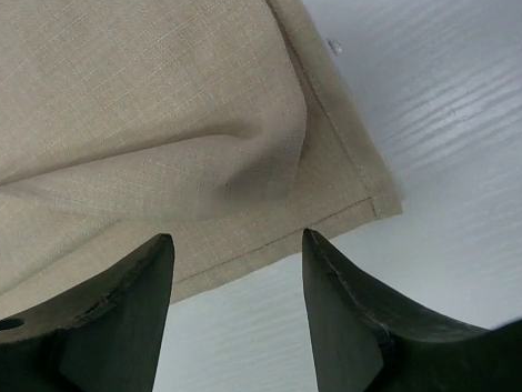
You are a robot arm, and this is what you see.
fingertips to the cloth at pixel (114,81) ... 3.5 inches
